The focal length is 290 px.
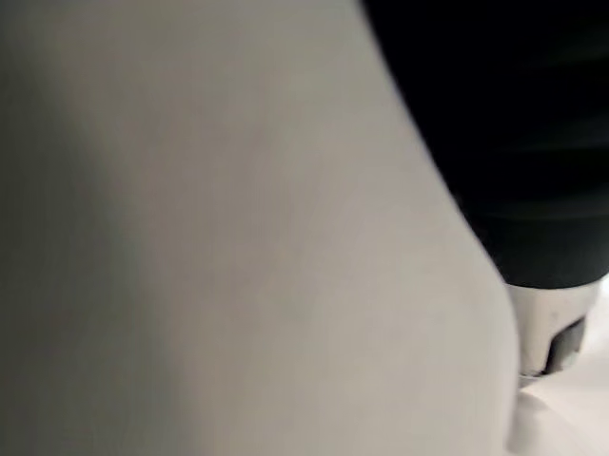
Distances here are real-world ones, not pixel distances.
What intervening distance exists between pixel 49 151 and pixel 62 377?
0.066 m

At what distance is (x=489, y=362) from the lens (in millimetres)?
124

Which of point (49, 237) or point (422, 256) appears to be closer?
point (49, 237)

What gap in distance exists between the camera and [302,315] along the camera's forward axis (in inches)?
3.94

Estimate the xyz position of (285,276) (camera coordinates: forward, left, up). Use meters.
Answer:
(0.099, 0.009, -0.014)

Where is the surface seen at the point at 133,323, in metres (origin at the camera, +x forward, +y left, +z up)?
(0.089, 0.055, -0.027)

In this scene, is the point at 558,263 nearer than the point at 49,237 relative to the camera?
No

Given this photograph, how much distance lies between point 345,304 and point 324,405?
0.115ft

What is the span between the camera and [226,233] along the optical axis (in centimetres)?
9.5

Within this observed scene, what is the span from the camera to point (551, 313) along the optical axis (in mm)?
128

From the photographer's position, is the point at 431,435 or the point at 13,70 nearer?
the point at 13,70

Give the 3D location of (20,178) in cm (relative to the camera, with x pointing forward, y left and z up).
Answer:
(8.2, 8.4, 1.7)

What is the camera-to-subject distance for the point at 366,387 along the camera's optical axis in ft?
0.341

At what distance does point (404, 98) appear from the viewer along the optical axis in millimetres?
109

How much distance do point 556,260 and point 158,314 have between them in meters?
0.139

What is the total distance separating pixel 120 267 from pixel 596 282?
0.177 meters

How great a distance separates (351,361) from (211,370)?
0.047 meters

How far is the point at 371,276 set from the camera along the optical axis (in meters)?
0.107

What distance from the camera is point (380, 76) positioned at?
0.347ft

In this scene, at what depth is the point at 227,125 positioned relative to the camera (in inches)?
3.72
